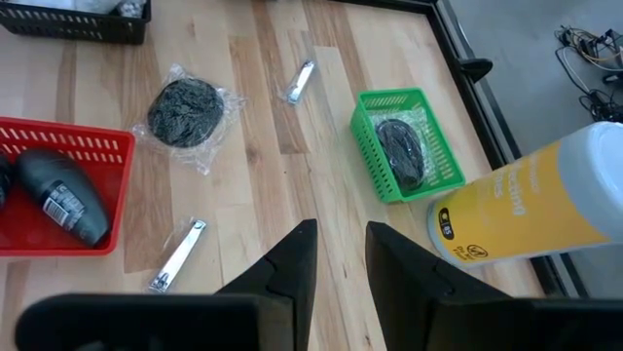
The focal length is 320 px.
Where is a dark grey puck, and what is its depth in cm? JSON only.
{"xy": [185, 115], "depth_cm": 37.3}
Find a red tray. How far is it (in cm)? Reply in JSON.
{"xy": [100, 147], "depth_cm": 30.3}
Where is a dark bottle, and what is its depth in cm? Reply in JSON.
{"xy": [53, 178], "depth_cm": 26.6}
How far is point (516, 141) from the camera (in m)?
2.04
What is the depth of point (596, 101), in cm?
251.3
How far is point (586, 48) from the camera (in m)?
2.79
